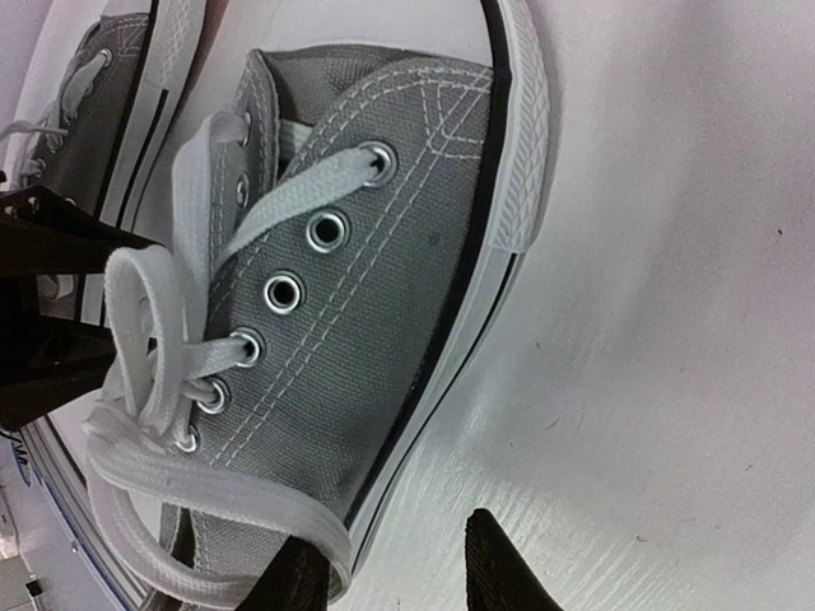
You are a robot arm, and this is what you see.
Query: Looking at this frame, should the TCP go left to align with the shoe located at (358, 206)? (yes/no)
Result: yes
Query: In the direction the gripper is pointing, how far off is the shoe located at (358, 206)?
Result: about 26 mm
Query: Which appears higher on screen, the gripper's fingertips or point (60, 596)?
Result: the gripper's fingertips
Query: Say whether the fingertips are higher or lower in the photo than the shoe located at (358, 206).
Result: lower
